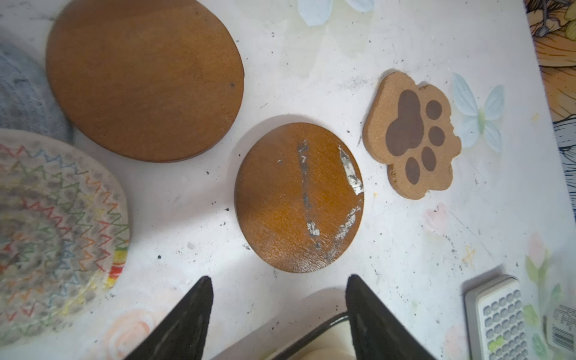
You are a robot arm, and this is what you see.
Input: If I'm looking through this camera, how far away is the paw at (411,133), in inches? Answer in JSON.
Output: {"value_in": 8.0}
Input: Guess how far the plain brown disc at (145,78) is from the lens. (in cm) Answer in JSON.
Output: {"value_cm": 12.8}
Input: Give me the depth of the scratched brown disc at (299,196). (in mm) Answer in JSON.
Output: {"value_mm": 157}
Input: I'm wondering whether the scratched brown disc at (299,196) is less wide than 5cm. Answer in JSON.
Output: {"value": false}
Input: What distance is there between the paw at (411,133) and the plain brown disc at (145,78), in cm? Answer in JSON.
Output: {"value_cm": 23.1}
